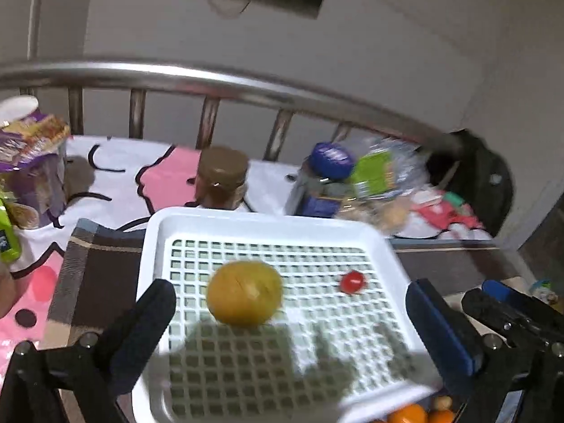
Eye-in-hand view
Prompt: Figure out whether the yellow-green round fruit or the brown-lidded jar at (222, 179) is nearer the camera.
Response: yellow-green round fruit

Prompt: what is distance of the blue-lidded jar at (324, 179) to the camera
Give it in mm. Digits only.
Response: 355

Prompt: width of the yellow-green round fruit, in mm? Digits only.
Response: 65

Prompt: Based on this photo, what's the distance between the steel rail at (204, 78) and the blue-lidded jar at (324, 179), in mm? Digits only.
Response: 275

